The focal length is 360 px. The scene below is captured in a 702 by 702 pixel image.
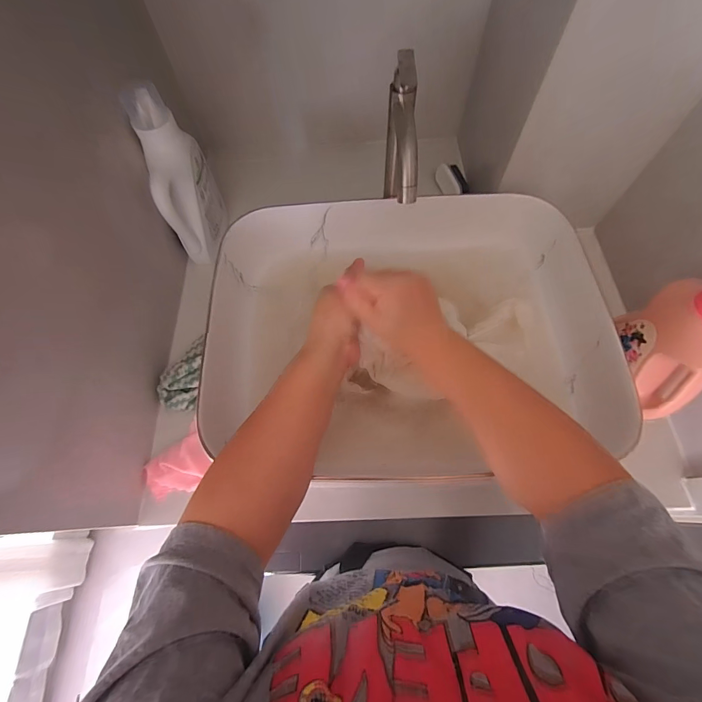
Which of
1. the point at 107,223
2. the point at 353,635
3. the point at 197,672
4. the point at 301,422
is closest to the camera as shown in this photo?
the point at 197,672

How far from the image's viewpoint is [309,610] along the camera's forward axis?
13.68 inches

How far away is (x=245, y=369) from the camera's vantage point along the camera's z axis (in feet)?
1.71

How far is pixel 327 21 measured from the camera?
634 millimetres

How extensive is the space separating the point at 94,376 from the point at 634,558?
0.70 m

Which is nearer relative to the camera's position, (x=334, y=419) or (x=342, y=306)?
(x=342, y=306)

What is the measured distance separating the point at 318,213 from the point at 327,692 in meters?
0.54

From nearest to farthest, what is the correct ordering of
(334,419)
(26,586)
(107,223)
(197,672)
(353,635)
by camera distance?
(197,672) < (353,635) < (334,419) < (107,223) < (26,586)

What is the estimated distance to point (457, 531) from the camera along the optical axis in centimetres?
69.2

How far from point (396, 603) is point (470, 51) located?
82.0 centimetres

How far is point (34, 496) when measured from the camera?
493mm

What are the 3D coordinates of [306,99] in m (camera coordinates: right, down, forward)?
(-0.091, -0.514, 0.729)

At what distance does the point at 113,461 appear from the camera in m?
0.62

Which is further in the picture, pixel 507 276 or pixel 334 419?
pixel 507 276

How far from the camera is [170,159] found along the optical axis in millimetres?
504

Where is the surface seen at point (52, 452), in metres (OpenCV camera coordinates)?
(-0.428, 0.145, 0.511)

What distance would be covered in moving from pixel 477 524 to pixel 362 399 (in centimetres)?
40.5

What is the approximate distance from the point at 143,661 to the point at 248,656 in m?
0.07

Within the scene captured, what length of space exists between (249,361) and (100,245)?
0.29 metres

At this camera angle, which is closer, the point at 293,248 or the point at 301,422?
the point at 301,422

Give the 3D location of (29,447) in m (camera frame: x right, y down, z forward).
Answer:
(-0.429, 0.128, 0.475)

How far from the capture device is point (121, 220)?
1.803 ft

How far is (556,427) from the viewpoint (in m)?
0.33
